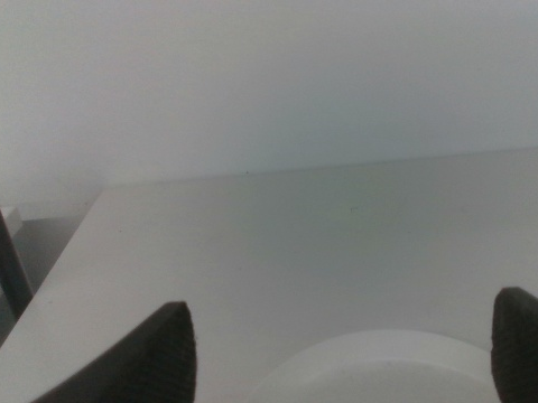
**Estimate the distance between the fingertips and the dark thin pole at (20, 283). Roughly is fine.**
0.41 m

